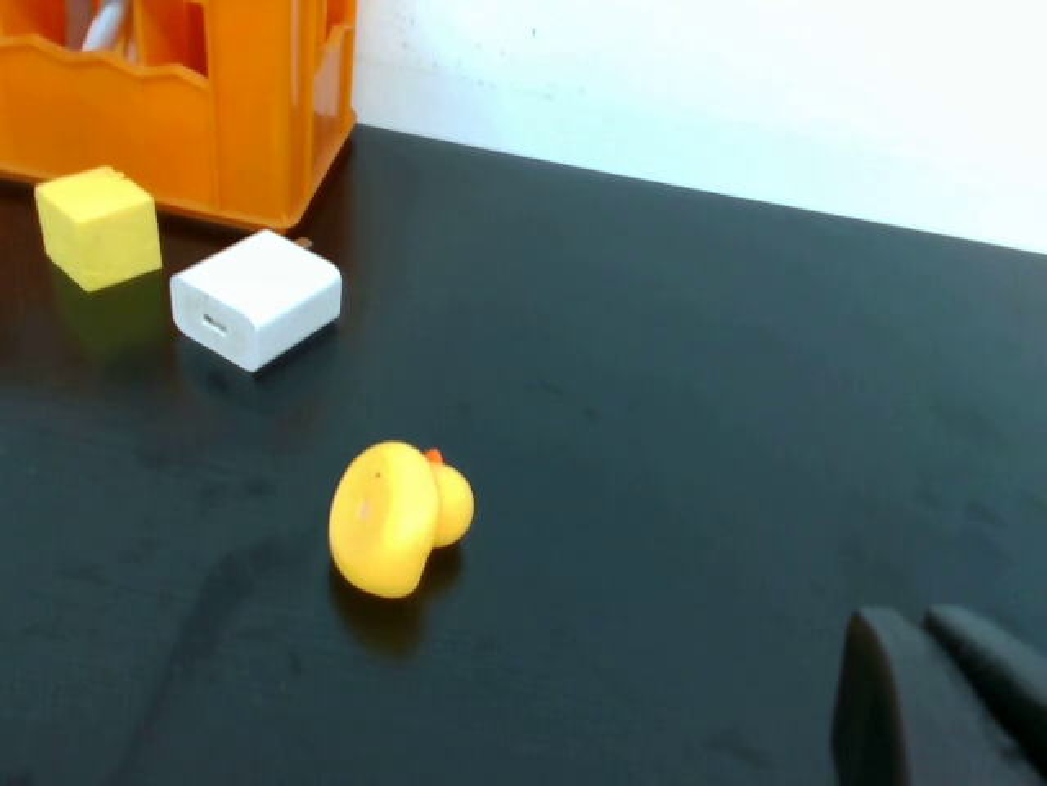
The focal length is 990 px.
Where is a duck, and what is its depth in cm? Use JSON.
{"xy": [401, 506], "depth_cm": 32.8}
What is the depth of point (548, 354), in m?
0.46
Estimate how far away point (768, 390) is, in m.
0.47
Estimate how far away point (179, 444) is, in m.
0.38
